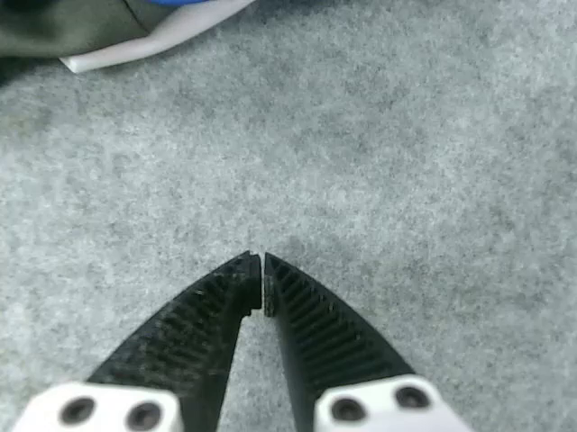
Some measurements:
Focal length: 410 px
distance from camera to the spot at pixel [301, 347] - 9.2 cm
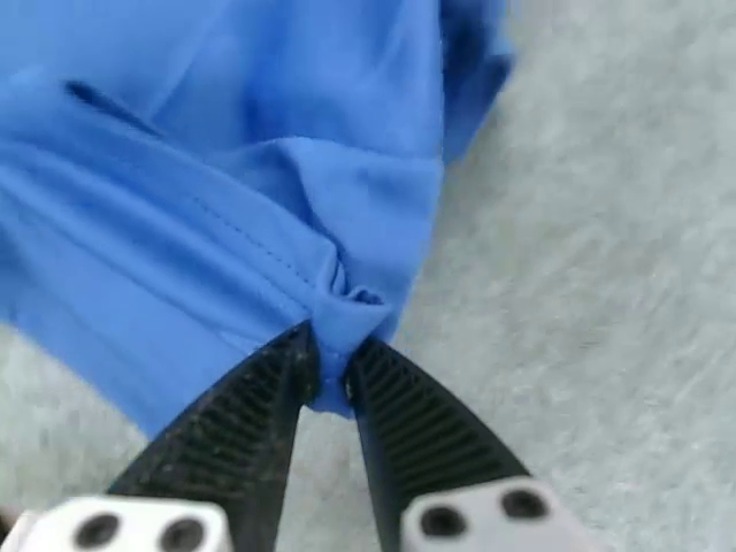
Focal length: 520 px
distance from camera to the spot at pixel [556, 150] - 21.7 cm
